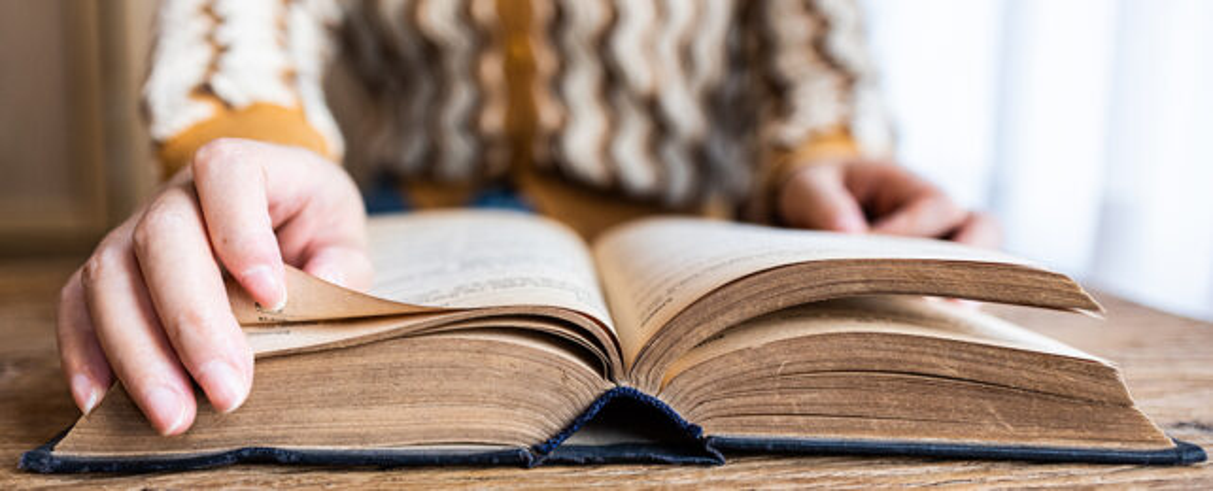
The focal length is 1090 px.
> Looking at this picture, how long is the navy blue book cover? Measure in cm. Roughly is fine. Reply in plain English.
Maybe 34 centimeters.
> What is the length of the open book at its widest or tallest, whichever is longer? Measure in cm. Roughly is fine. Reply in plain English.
Around 34 centimeters long.
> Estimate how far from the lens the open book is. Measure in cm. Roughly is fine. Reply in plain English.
Roughly 31 centimeters from the viewpoint.
